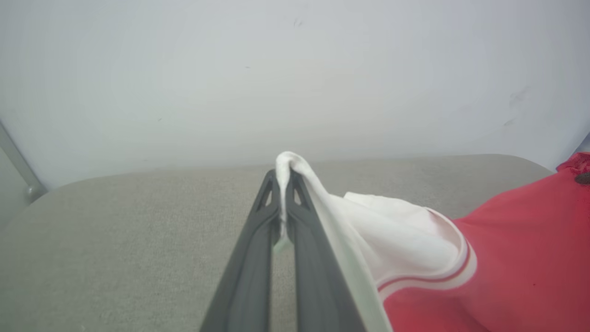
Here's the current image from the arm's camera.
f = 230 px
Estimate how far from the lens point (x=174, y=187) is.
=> 0.389 m.
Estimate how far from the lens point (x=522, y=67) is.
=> 0.630 m.
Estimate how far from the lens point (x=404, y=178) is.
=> 0.436 m.
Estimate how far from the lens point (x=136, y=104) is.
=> 0.508 m.
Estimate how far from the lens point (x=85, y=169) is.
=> 0.572 m.
